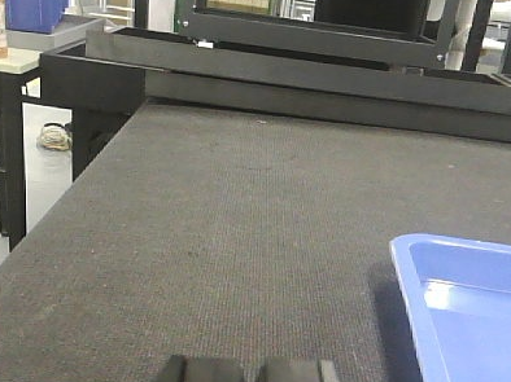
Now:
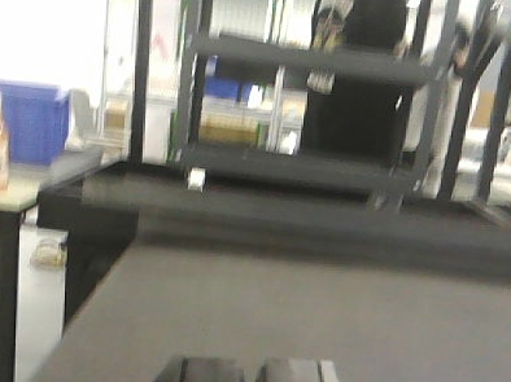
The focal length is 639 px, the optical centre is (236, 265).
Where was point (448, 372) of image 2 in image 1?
[470, 227]
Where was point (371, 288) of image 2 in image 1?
[391, 151]
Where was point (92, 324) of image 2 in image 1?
[103, 176]
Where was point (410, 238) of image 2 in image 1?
[433, 103]
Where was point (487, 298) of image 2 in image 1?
[510, 163]
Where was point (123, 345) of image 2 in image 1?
[136, 195]
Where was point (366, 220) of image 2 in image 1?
[387, 84]
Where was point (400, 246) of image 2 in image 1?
[421, 112]
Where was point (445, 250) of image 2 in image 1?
[469, 116]
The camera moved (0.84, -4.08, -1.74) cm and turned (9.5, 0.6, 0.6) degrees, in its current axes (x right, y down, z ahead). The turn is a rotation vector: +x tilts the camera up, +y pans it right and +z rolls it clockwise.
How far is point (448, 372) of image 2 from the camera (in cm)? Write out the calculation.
Same point in image 1: (470, 227)
Lens distortion: small
Corrected for the turn = (470, 227) rotated by (-9.5, -0.6, -0.6) degrees = (463, 331)
Disparity in y = 331 - 372 = -41 px
Pixels from centre = 331 - 265 = 66 px
Depth = (focal length * move down - pixels from centre * move ahead) / disparity = (639 * (-4.08) - 66 * (-1.74)) / (-41) = (-2607.12 - (-114.84)) / (-41) = -2492.28 / (-41) = 60.8 cm
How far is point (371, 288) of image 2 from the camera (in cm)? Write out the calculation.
Same point in image 1: (391, 151)
Lens distortion: small
Corrected for the turn = (391, 151) rotated by (-9.5, -0.6, -0.6) degrees = (381, 257)
Disparity in y = 257 - 288 = -31 px
Pixels from centre = 257 - 265 = -8 px
Depth = (focal length * move down - pixels from centre * move ahead) / disparity = (639 * (-4.08) - (-8) * (-1.74)) / (-31) = (-2607.12 - 13.92) / (-31) = -2621.04 / (-31) = 84.5 cm
